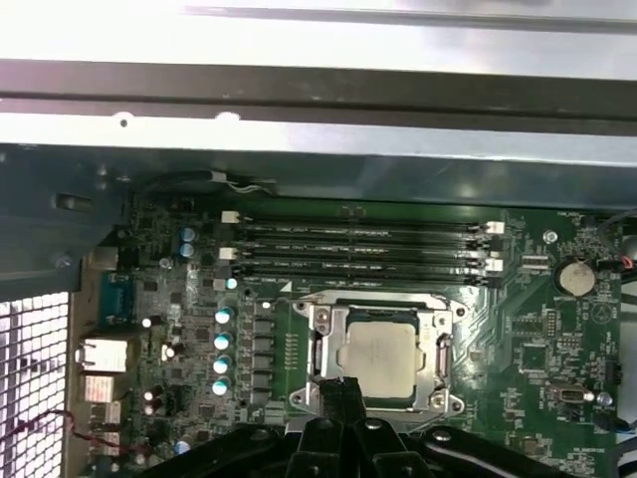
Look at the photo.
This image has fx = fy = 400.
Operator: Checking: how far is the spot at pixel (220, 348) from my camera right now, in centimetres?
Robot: 22.6 cm.
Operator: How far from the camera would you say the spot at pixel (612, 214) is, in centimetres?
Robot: 23.3 cm.
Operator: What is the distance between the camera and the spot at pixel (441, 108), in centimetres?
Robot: 8.4 cm.
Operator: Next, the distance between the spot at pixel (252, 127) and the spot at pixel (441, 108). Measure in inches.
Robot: 1.6 in.
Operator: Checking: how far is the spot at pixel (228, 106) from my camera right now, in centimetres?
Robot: 8.6 cm.
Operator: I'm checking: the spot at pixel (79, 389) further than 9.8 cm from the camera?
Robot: Yes.
